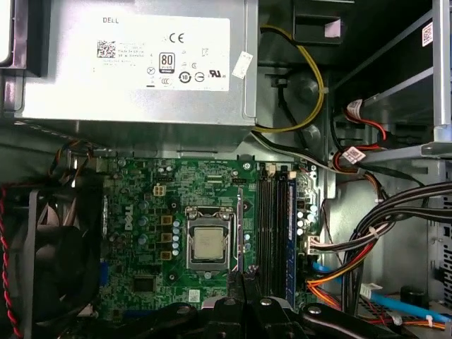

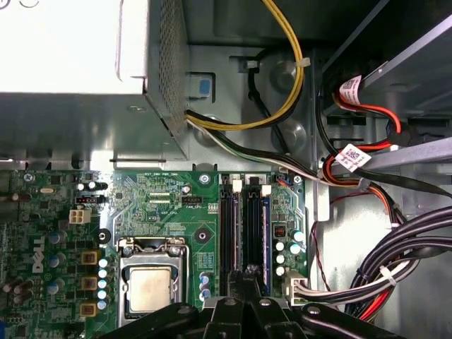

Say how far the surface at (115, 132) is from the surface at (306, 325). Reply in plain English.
Roughly 11.0 cm in a straight line.

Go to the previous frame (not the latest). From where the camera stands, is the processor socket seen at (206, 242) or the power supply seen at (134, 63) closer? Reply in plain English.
The closer one is the power supply.

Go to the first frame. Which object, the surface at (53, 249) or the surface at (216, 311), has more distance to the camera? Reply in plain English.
The surface at (53, 249), by depth.

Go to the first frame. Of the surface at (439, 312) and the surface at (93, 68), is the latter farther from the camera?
no

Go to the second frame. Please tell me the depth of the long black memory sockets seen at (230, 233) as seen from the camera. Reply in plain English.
The long black memory sockets seen at (230, 233) sits about 20.9 cm away.

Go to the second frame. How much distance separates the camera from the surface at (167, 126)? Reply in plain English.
The surface at (167, 126) sits about 11.7 cm away.

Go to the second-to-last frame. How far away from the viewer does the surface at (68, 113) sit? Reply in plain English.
It's about 15.3 cm away.

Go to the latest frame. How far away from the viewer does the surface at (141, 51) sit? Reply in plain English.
Estimated at 7.6 cm.

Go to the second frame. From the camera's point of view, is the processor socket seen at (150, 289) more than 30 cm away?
no

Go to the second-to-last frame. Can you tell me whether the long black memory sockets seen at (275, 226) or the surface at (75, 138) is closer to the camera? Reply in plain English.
The surface at (75, 138) sits closer.

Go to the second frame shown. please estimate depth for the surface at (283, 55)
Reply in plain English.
I'd estimate 23.7 cm.

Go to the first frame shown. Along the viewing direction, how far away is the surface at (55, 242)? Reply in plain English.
Roughly 17.8 cm.

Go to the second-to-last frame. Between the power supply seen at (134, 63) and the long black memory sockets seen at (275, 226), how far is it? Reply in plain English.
Roughly 20.9 cm.

